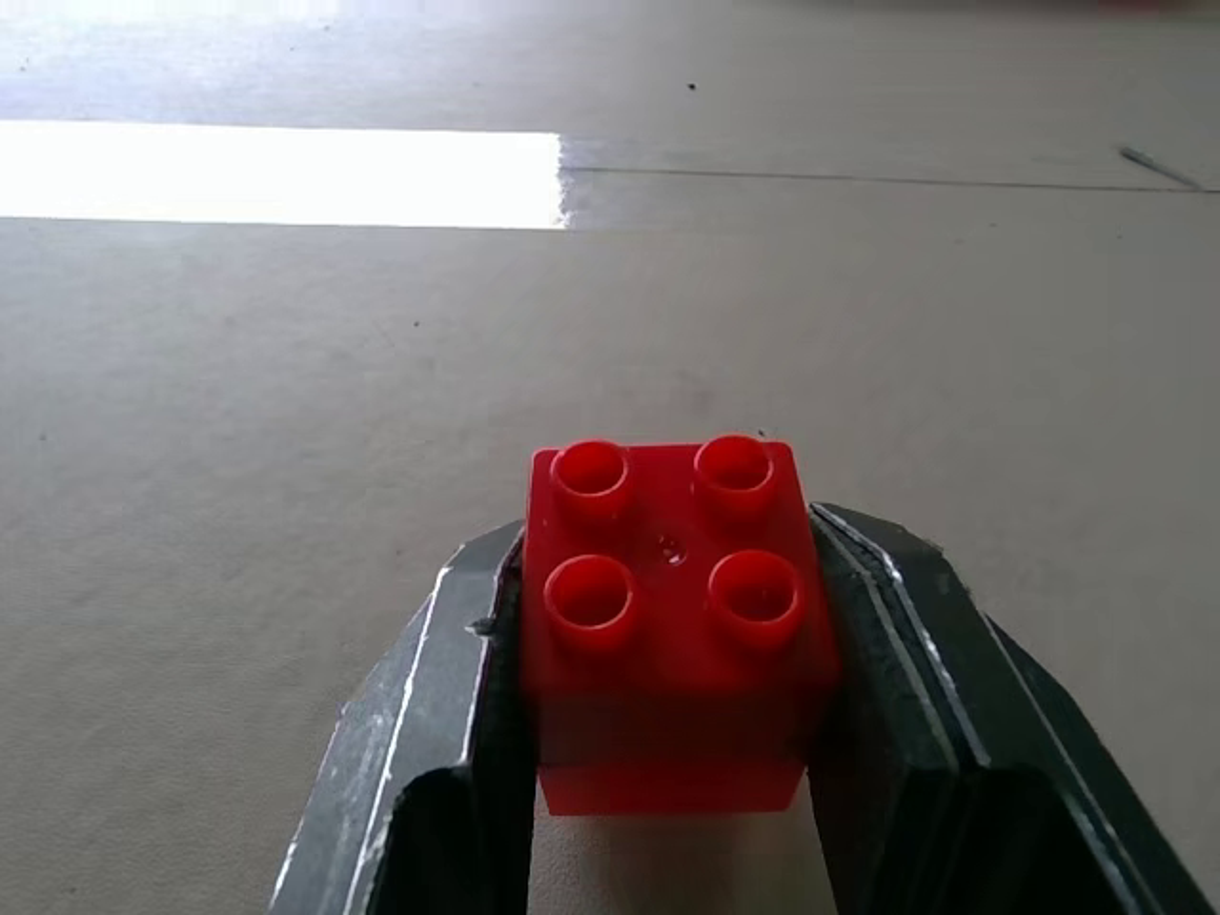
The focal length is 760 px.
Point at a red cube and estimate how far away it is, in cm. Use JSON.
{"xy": [668, 609], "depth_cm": 7.3}
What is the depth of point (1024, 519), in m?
0.124
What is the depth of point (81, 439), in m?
0.136
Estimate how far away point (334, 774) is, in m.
0.059
